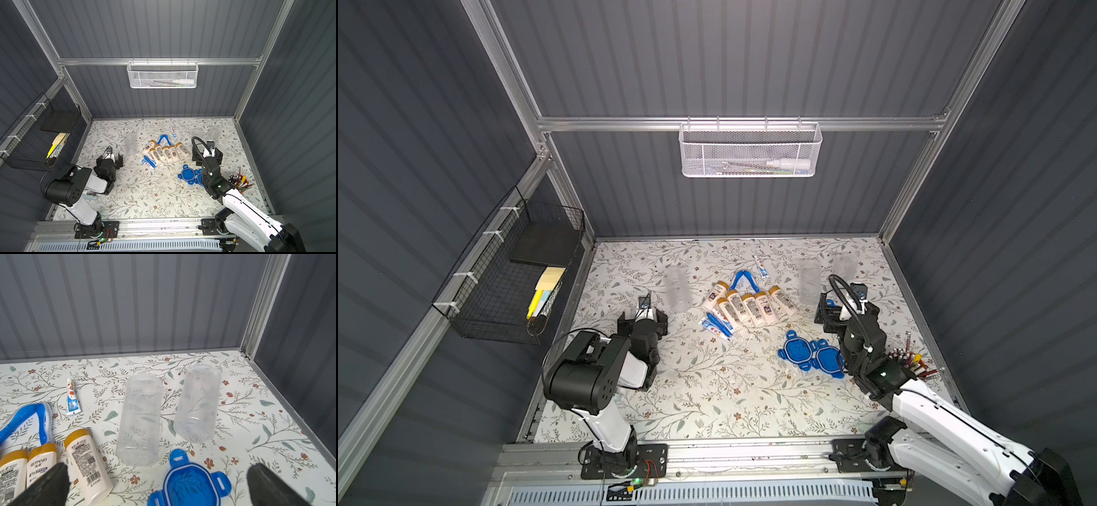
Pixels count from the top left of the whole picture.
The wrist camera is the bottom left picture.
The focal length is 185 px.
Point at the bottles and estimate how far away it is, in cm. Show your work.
Position in the image: (88, 465)
Endpoints: (73, 432), (102, 498)
Size in pixels = sqrt((102 - 73)^2 + (498 - 432)^2) = 72 px
Actual size: about 12.1 cm
Depth = focal length * actual size / size in pixels = 185 * 12.1 / 72 = 31.1 cm
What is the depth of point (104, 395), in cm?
44.8
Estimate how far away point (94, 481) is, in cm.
27.8
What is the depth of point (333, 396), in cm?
37.6
